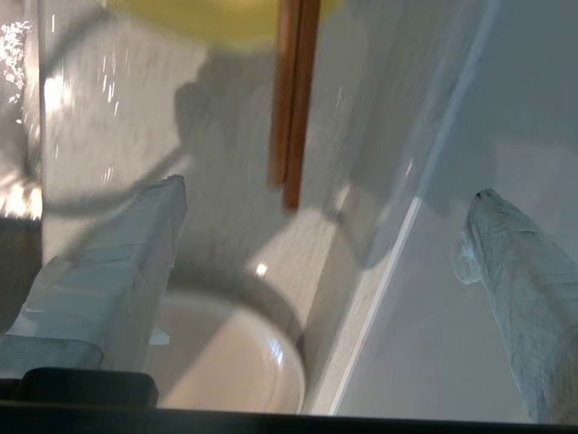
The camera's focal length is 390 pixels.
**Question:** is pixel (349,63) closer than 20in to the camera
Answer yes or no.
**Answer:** yes

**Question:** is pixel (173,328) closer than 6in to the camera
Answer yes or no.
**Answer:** no

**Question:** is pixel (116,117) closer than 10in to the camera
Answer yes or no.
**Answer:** yes

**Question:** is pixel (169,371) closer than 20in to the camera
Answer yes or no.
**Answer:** yes

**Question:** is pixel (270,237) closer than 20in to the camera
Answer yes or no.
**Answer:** yes

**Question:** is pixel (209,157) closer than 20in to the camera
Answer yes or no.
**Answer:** yes

